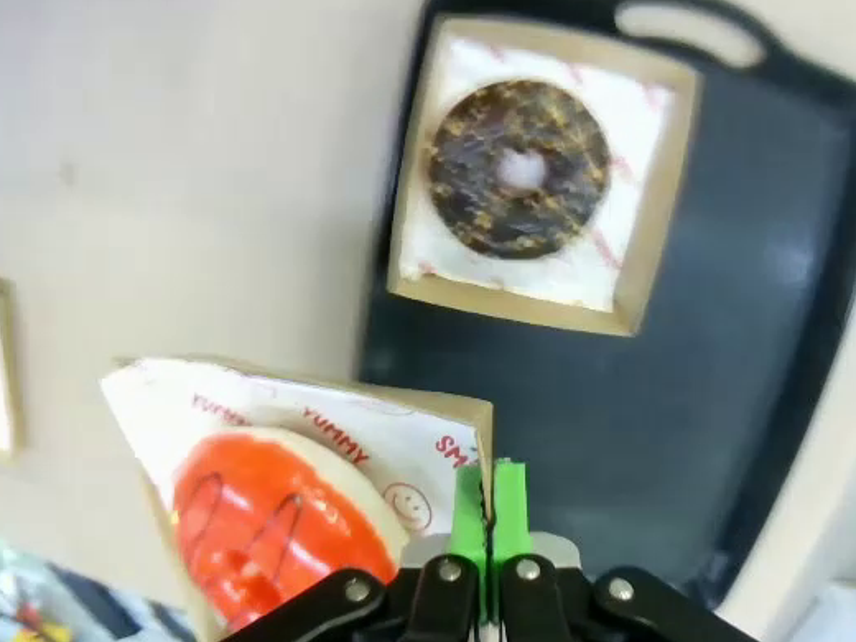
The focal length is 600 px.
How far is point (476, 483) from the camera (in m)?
0.13
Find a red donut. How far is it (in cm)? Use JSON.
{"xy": [274, 516], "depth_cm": 14.1}
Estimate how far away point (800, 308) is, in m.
0.34
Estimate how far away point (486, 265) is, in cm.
31.0
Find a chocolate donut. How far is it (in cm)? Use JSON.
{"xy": [519, 167], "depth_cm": 28.2}
